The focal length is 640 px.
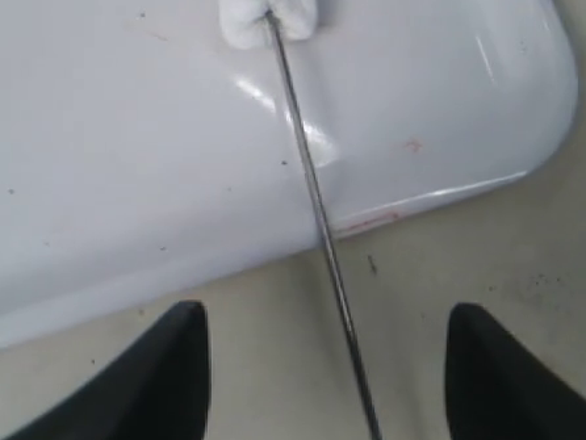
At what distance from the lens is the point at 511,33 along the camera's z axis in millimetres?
170

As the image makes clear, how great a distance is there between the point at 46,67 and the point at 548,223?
0.434 ft

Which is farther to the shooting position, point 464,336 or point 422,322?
point 422,322

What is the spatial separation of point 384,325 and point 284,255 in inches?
1.19

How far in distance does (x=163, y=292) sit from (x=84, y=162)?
0.124ft

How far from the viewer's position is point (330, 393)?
155 mm

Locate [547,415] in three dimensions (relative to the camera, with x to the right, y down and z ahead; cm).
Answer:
(3.1, 2.4, 8.0)

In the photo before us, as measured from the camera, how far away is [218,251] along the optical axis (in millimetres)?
151

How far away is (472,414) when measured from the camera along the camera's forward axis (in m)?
0.103

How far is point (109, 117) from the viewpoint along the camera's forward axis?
0.525 ft

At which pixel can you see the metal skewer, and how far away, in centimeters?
(329, 246), 15.7 centimeters

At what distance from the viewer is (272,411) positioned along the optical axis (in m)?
0.153

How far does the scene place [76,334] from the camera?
0.503 ft

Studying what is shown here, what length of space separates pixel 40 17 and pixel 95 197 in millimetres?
48

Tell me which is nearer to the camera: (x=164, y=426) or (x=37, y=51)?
(x=164, y=426)

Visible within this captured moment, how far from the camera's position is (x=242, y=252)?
0.150 meters

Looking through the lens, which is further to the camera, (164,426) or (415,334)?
(415,334)

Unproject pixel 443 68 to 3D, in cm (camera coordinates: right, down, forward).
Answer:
(4.0, -4.0, 16.9)
